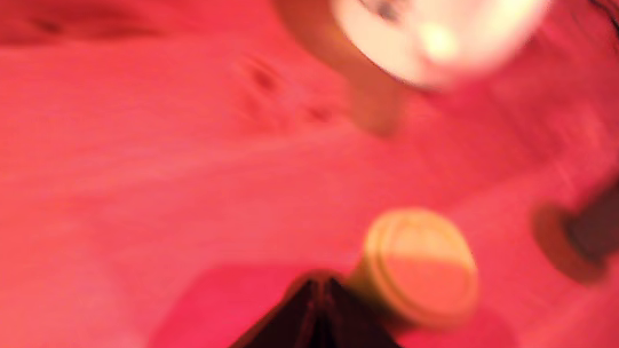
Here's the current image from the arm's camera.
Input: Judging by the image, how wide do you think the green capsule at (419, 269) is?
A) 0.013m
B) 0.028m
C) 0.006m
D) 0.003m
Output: B
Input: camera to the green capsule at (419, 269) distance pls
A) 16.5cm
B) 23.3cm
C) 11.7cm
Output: C
